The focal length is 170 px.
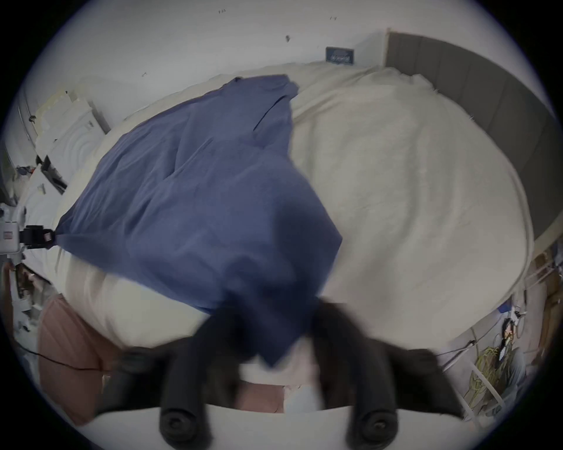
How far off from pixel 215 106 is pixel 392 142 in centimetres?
30.8

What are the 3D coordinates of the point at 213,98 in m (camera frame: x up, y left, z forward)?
(0.297, 0.160, 0.294)

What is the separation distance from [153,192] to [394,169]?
0.280 metres

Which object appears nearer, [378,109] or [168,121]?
[378,109]

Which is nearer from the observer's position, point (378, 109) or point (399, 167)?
point (399, 167)

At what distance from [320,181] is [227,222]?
0.093 metres

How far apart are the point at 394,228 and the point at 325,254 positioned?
70 mm

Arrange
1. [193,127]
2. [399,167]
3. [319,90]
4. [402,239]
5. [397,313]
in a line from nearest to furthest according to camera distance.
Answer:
[397,313] → [402,239] → [399,167] → [193,127] → [319,90]

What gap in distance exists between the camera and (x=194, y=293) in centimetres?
10.8

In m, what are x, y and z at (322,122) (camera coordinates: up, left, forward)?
(0.144, -0.056, 0.200)

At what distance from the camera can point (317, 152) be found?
0.563 ft

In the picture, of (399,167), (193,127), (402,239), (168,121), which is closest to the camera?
(402,239)

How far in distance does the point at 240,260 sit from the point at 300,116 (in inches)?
8.27

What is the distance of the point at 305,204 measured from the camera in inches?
5.15

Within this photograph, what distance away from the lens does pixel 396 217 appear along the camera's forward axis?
0.129 m

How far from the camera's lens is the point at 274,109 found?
21.7 cm

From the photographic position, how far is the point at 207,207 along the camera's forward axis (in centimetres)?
13.9

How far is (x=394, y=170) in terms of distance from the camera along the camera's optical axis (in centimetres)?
15.5

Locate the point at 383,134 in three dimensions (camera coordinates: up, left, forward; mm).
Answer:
(131, -145, 187)

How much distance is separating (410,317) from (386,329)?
24 millimetres

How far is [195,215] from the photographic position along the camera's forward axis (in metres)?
0.137

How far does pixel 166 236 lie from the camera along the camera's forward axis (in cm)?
12.8
